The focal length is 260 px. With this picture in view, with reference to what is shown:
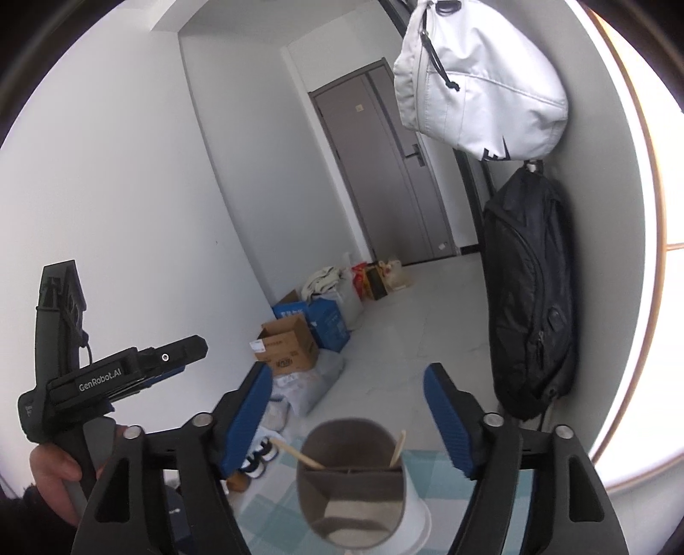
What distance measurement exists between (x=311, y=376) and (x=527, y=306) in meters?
1.029

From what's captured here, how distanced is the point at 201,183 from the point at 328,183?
1.402 meters

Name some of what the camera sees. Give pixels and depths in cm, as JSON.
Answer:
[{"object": "utensil holder", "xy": [353, 483], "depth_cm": 20.6}]

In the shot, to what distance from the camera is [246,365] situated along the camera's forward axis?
1.222 metres

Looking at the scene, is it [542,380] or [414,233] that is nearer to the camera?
[542,380]

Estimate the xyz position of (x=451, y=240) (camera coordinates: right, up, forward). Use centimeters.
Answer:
(94.4, 51.9, 230.8)

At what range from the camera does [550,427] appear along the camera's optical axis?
18.27 inches

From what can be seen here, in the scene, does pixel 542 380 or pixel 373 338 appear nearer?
pixel 542 380

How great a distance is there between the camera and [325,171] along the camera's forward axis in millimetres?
2266

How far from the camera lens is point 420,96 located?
9.34 inches

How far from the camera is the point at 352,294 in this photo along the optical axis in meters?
1.704

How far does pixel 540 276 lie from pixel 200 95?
1.841 metres

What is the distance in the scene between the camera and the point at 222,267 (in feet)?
3.892

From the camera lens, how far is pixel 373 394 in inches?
43.09

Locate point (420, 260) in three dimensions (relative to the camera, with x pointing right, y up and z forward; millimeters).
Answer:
(691, 357, 2527)

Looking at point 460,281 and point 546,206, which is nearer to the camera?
point 546,206

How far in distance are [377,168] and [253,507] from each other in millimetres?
2511

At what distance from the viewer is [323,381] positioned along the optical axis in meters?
1.195
